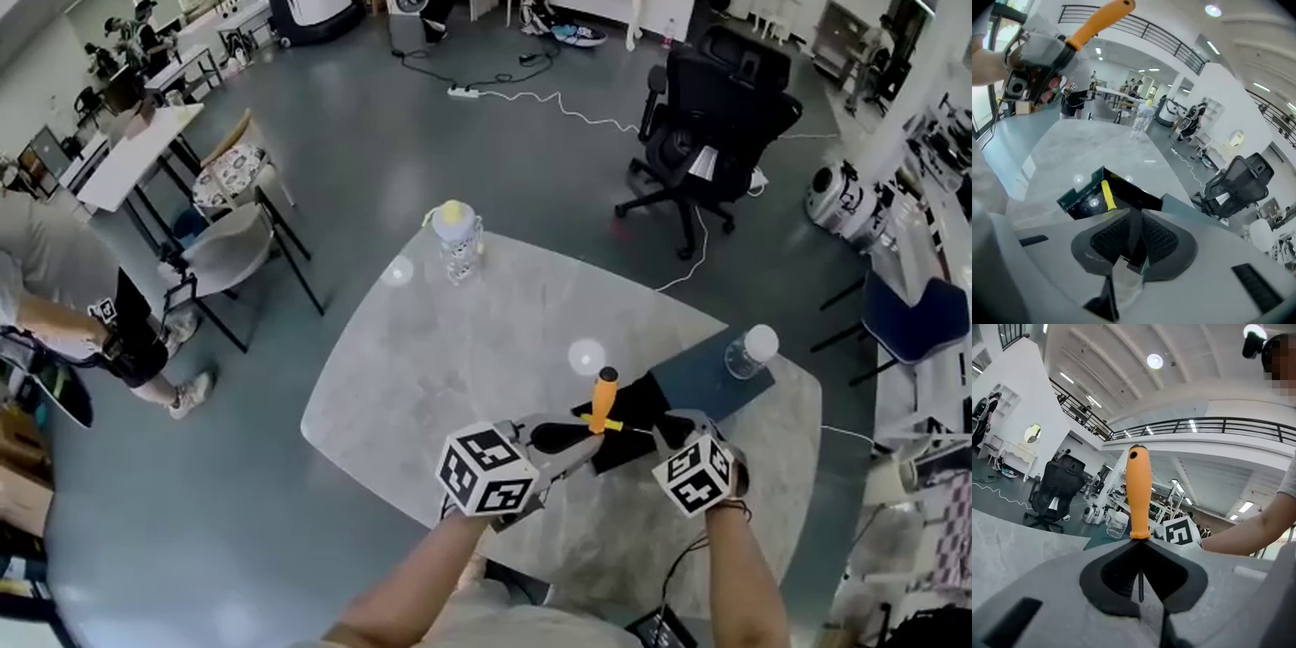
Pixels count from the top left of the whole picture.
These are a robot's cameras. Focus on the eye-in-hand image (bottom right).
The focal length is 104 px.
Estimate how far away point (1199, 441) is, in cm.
192.3
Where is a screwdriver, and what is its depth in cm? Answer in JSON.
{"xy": [1139, 492], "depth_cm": 10.7}
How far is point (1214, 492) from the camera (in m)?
3.638
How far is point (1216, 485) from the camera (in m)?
3.154
